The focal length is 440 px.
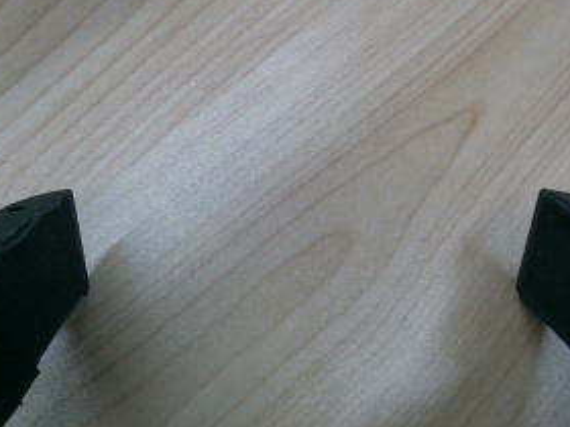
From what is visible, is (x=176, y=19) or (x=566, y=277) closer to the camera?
(x=566, y=277)

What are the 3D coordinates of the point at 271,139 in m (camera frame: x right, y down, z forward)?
(-0.003, -0.019, 0.111)

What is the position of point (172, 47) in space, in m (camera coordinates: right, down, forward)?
(-0.031, -0.046, 0.121)

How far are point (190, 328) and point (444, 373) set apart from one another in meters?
0.054

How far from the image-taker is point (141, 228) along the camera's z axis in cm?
10.1

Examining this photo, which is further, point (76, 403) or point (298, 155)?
point (298, 155)

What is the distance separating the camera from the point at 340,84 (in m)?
0.119

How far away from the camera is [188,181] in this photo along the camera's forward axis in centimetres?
10.6

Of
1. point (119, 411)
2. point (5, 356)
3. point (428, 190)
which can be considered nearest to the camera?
point (5, 356)

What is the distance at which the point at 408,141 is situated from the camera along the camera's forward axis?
113 millimetres

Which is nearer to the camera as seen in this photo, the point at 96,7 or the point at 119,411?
the point at 119,411

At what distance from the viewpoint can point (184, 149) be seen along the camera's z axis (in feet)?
0.358

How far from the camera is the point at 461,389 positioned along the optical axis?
0.296 feet

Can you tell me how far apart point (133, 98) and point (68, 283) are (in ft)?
0.184

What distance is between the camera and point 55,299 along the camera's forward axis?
74mm

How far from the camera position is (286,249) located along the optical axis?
10.0 cm

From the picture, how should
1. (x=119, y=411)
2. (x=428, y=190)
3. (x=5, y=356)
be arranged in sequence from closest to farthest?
(x=5, y=356) < (x=119, y=411) < (x=428, y=190)

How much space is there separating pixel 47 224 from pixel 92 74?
6.1 centimetres

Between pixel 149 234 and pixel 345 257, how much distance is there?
0.045m

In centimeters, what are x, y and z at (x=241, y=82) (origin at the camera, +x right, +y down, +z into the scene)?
(-1.2, -3.5, 11.8)

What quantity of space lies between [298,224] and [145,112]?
0.049m

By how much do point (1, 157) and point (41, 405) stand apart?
2.37 inches

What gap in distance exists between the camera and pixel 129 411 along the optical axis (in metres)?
0.086
